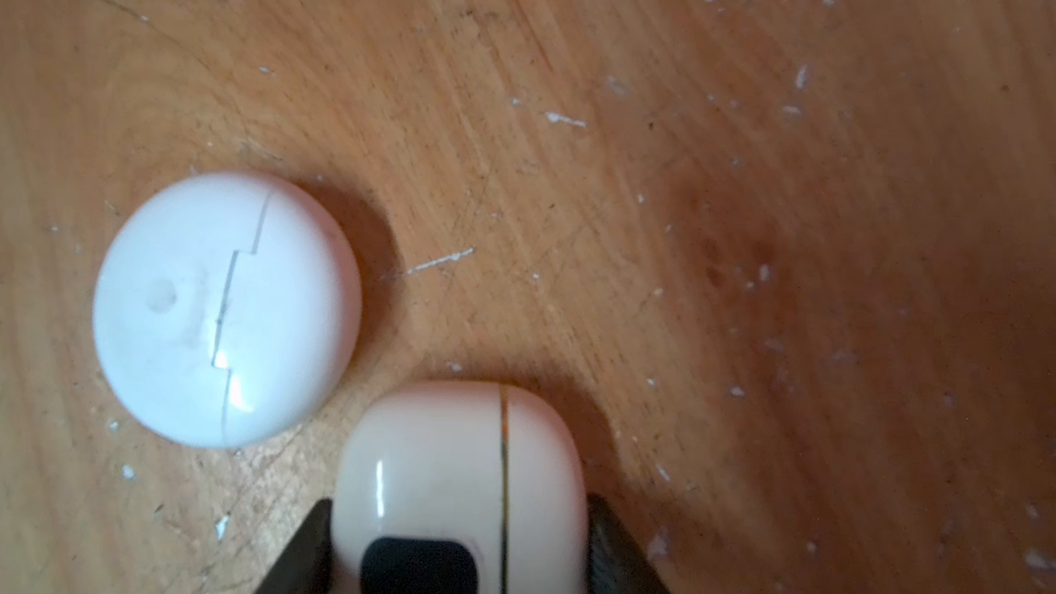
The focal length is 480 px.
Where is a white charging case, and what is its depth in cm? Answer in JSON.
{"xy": [229, 280], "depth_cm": 8.6}
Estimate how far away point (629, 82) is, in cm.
10.9
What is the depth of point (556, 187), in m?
0.107
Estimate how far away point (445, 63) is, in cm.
11.1
